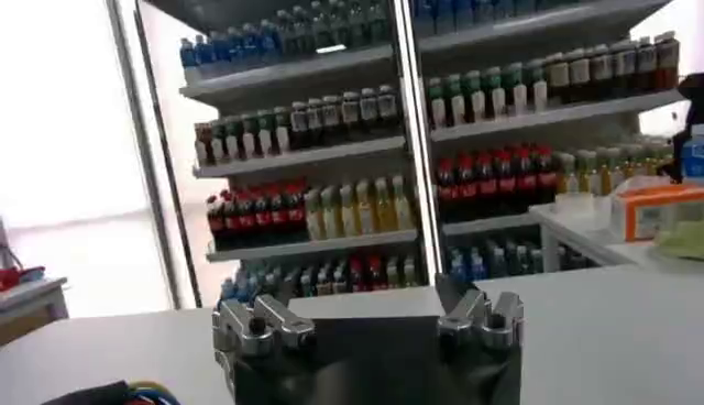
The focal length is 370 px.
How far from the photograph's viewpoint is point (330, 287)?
1.472 m

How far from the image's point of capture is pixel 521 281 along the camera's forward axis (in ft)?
2.085

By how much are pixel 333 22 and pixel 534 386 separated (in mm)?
1396

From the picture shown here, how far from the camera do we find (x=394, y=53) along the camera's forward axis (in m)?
1.385

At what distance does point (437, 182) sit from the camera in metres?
1.381

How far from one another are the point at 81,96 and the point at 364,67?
1872 millimetres

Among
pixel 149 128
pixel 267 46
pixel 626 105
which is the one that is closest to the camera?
pixel 626 105

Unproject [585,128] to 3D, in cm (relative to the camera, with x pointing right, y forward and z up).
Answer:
(100.2, 157.7, 35.4)

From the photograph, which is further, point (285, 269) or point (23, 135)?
point (23, 135)

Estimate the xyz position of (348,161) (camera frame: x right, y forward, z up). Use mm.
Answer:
(-38, 1744, 230)

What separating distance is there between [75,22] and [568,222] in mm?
2757

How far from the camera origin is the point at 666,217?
2.353 ft

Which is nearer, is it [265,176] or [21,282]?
[21,282]

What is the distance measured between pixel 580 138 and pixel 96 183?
2732 mm

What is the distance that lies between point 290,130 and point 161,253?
53.59 inches

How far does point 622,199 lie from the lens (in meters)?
0.748

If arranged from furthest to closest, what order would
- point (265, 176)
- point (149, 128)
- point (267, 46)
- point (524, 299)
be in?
point (149, 128), point (265, 176), point (267, 46), point (524, 299)

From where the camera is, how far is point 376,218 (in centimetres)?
144.0

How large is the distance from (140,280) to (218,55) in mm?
1629

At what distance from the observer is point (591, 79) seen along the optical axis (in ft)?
4.248

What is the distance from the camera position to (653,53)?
1245 millimetres

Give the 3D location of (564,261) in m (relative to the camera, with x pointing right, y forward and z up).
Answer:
(0.772, 1.338, -0.191)

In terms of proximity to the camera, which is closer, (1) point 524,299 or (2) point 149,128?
(1) point 524,299
